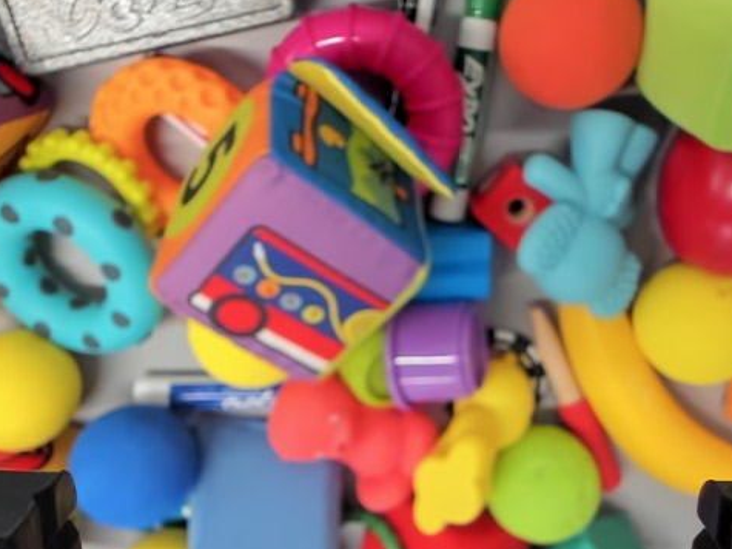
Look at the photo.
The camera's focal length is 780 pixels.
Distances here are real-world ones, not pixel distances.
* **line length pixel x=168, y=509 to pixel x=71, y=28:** 0.233 m.
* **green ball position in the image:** x=544, y=485
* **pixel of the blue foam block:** x=264, y=517
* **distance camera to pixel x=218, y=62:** 0.382 m.
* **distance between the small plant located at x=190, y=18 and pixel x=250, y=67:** No small plant visible.
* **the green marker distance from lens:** 0.358 m.
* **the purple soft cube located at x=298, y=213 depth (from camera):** 0.278 m.
